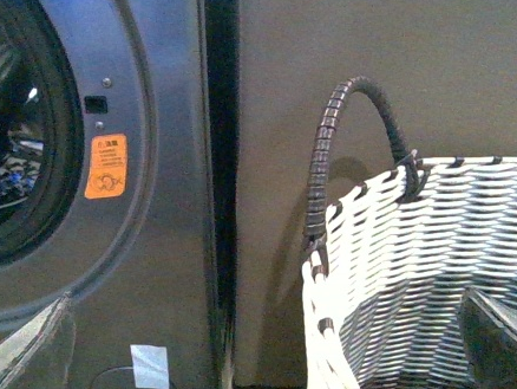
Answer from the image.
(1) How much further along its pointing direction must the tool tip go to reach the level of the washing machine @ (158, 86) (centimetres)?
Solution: Roughly 29.0cm.
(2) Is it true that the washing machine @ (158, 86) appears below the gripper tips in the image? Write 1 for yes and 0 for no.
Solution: 0.
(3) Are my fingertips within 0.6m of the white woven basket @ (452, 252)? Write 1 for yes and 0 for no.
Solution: 1
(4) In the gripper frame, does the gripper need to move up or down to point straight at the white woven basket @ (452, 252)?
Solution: The gripper should go down.
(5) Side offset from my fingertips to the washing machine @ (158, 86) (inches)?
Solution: About 2.2in to the left, I think.
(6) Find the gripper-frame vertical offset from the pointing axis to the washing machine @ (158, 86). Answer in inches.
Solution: Move 1.6in down.
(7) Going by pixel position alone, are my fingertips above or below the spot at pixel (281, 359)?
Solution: In the image, the fingertips are above the spot at pixel (281, 359).
